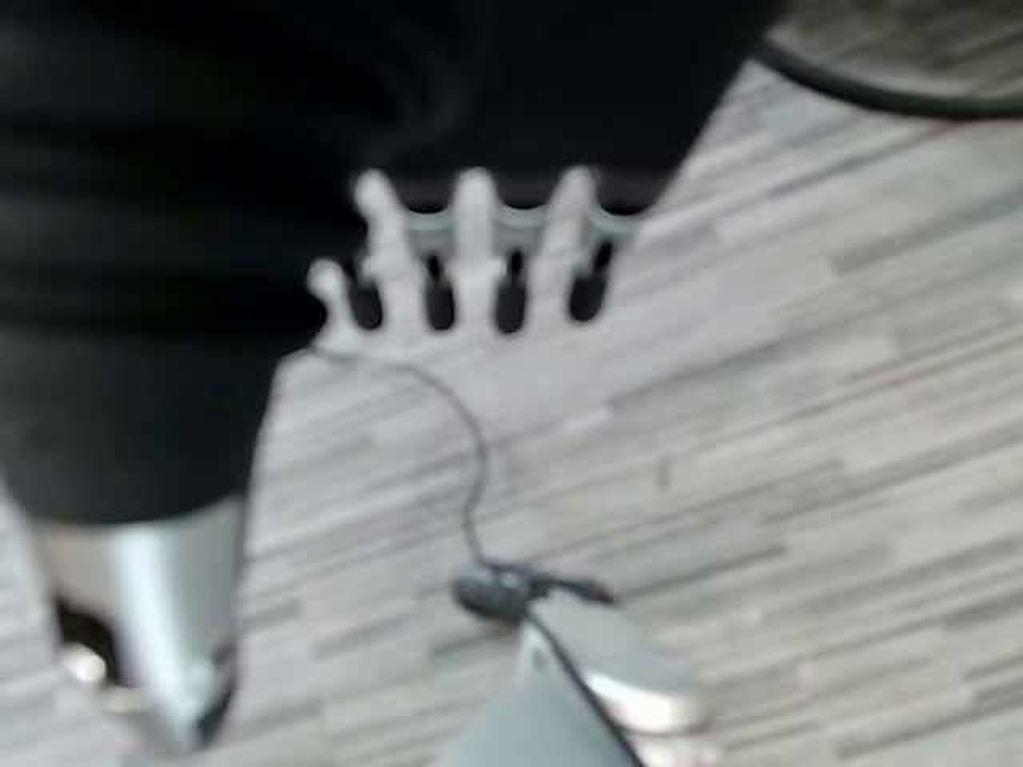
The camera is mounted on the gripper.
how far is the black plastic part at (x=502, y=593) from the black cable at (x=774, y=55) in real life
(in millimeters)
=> 756
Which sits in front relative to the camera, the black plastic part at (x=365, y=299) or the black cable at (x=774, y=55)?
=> black plastic part
